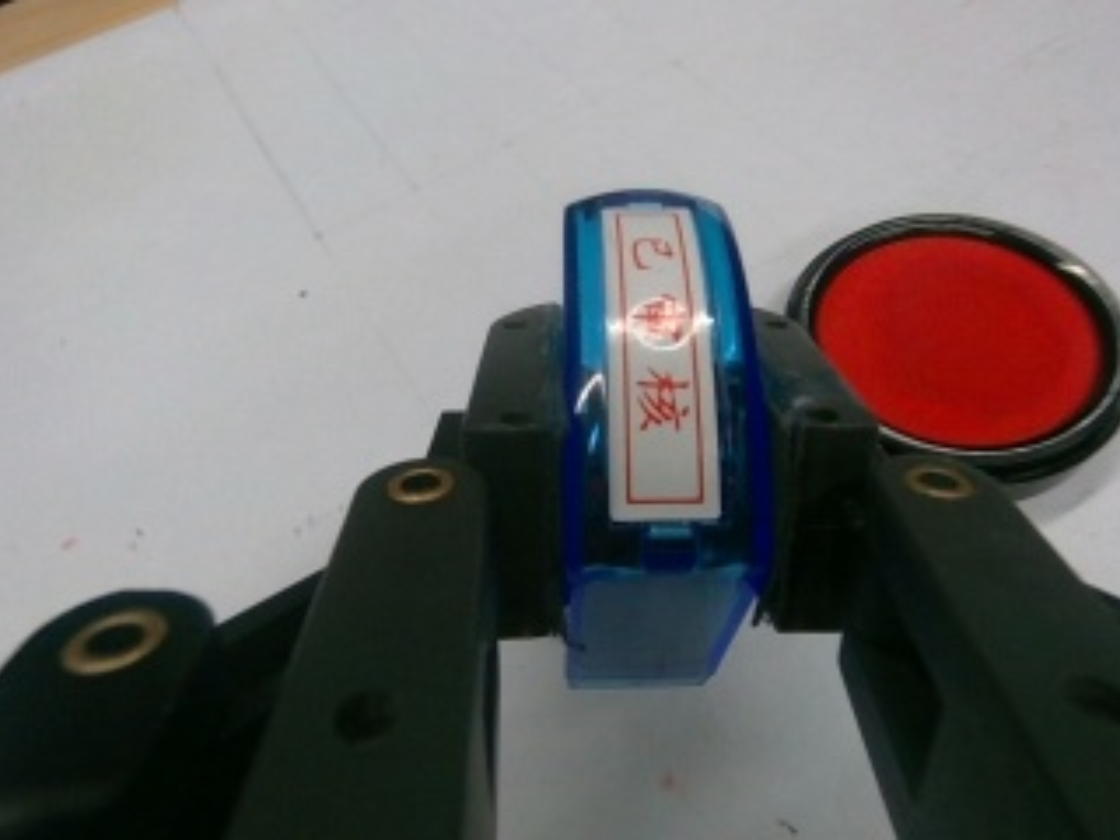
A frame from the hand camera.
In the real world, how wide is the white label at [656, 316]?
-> 1.2 centimeters
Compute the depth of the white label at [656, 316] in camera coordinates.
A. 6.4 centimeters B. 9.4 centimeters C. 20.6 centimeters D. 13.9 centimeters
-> B
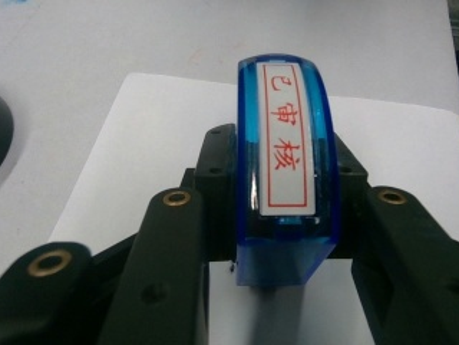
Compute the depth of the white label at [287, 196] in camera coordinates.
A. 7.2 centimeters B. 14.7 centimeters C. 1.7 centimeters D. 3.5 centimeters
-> A
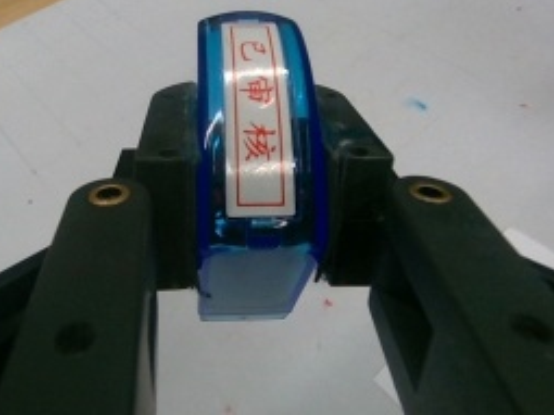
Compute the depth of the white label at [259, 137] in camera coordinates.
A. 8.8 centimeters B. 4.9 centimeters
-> A
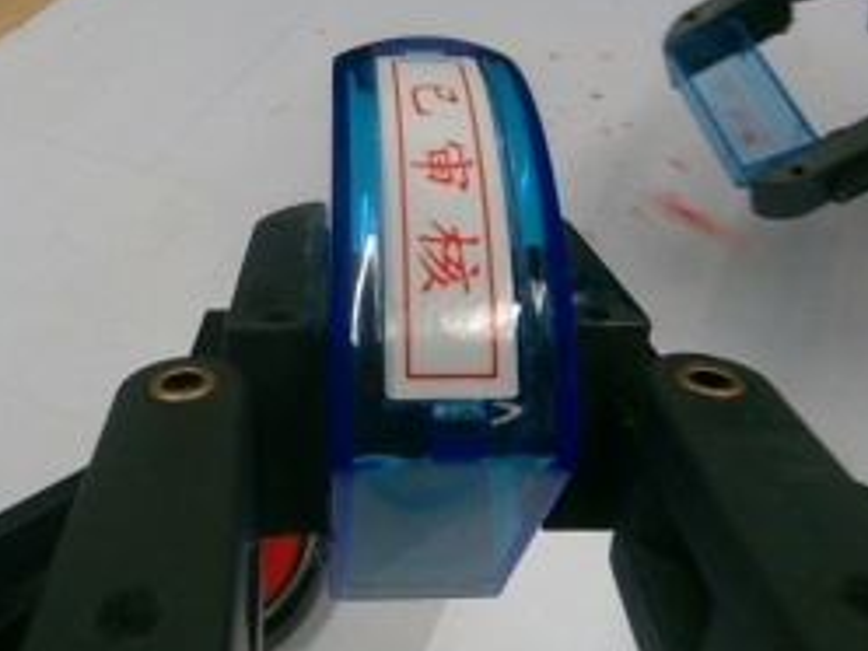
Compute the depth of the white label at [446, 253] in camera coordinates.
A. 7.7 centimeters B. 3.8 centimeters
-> A
